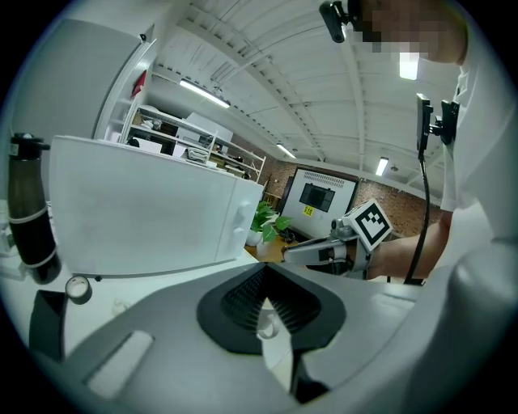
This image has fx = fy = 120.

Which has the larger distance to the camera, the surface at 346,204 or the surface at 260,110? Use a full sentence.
As for the surface at 346,204 and the surface at 260,110, the farther away is the surface at 260,110.
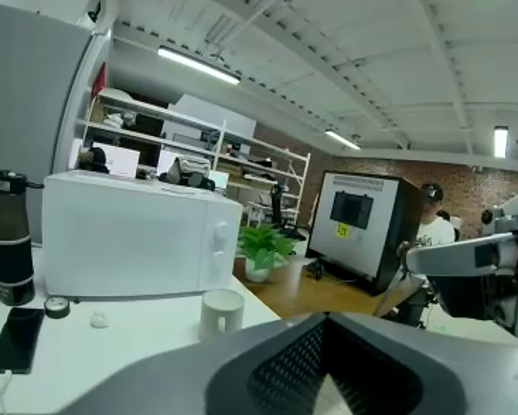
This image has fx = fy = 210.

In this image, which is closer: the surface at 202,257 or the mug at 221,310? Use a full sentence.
For the surface at 202,257 versus the mug at 221,310, closer to the camera is the mug at 221,310.
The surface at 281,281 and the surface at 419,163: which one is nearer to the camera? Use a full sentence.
Of the surface at 281,281 and the surface at 419,163, nearest the camera position is the surface at 281,281.
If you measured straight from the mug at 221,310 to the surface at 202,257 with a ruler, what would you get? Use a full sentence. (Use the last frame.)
The Euclidean distance from the mug at 221,310 to the surface at 202,257 measures 20 cm.
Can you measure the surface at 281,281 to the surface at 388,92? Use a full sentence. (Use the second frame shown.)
Taking depth into account, the surface at 281,281 and the surface at 388,92 are 338 cm apart.
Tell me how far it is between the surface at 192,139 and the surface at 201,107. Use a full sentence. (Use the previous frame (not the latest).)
A straight line from the surface at 192,139 to the surface at 201,107 would be 113 cm long.
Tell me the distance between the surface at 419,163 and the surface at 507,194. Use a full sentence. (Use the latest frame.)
The real-world distance between the surface at 419,163 and the surface at 507,194 is approximately 201 cm.
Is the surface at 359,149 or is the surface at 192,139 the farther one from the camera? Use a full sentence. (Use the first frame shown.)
Comparing how far the surface at 359,149 and the surface at 192,139 are from the camera, the farther is the surface at 192,139.
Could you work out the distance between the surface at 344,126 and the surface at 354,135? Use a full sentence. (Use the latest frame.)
Going straight from the surface at 344,126 to the surface at 354,135 covers 40 cm.
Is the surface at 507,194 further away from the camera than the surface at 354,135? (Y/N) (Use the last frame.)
N.
